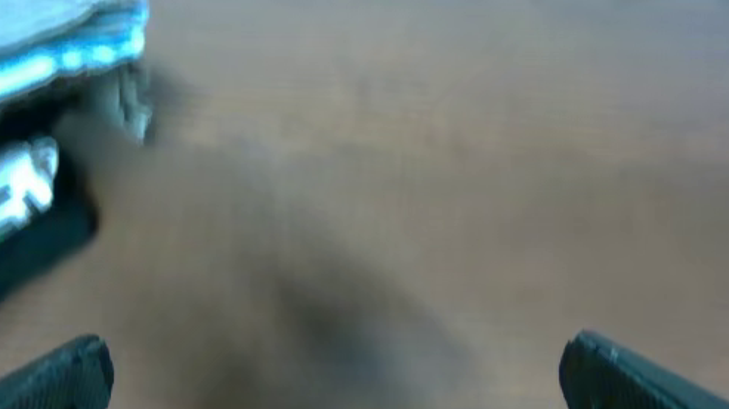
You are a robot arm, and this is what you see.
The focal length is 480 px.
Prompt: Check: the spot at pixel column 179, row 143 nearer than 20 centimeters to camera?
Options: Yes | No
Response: No

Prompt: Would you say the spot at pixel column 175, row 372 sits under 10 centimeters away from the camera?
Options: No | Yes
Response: No

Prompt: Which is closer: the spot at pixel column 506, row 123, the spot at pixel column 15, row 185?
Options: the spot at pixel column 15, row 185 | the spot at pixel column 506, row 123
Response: the spot at pixel column 15, row 185

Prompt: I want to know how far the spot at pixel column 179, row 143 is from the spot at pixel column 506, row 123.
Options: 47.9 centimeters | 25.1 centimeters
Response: 25.1 centimeters

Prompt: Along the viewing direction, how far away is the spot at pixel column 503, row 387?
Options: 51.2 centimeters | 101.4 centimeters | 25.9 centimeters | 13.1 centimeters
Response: 25.9 centimeters

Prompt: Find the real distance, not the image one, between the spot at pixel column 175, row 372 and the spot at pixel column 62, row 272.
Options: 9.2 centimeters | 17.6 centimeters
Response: 9.2 centimeters

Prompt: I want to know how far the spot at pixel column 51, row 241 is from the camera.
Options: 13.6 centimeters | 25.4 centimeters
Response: 25.4 centimeters

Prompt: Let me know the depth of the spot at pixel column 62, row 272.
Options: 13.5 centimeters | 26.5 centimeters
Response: 26.5 centimeters

